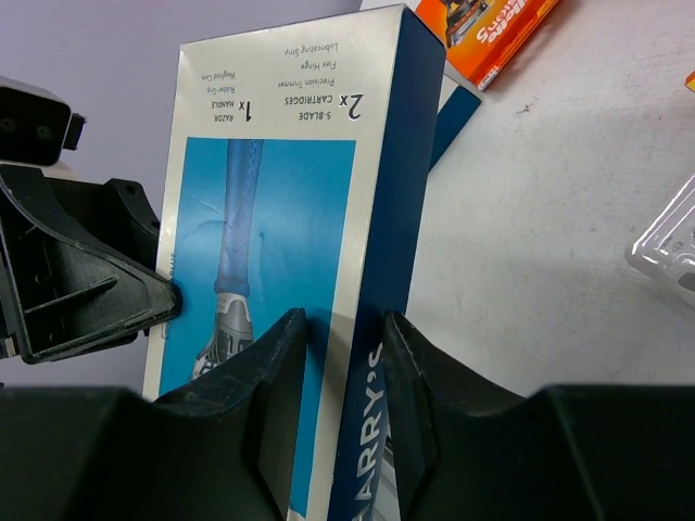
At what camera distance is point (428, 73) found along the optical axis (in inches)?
5.59

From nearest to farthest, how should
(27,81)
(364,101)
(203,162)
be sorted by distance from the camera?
(364,101)
(203,162)
(27,81)

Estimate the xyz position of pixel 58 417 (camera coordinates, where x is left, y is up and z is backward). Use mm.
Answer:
(22, -12, -33)

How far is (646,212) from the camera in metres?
0.259

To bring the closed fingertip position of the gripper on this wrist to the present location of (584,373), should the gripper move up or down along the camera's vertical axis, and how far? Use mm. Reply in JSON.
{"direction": "down", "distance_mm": 53}

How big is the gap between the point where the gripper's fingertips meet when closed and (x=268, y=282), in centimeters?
2.9

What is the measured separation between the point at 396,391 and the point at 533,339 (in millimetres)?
254

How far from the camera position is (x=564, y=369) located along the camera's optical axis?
27.4 cm

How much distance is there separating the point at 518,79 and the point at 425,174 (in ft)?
0.933

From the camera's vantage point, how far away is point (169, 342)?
193mm

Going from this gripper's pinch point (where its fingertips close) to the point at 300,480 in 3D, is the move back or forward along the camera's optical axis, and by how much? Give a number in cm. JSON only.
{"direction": "back", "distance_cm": 9.0}

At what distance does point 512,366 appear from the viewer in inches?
11.98

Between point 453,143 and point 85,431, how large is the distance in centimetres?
42.9

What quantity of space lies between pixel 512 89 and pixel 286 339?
1.167 ft

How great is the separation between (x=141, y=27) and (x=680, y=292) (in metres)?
0.673

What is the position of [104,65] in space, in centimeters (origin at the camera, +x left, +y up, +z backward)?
(32.5, 26.1, -57.1)

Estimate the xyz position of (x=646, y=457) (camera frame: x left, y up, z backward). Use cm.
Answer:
(-2.2, -1.5, -3.1)

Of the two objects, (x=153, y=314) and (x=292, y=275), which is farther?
(x=153, y=314)

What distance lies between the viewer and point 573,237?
293 millimetres

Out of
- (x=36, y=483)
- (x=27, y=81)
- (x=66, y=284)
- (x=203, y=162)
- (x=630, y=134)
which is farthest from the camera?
(x=27, y=81)

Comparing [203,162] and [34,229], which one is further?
[34,229]

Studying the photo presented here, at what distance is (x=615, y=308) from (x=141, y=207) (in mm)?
297

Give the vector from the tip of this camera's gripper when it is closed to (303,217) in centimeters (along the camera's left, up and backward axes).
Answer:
(1.2, 3.3, 0.1)

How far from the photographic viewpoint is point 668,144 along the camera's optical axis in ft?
0.851

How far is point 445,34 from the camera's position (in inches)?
17.32

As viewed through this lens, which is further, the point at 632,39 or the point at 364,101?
the point at 632,39

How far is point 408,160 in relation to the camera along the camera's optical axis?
0.470 feet
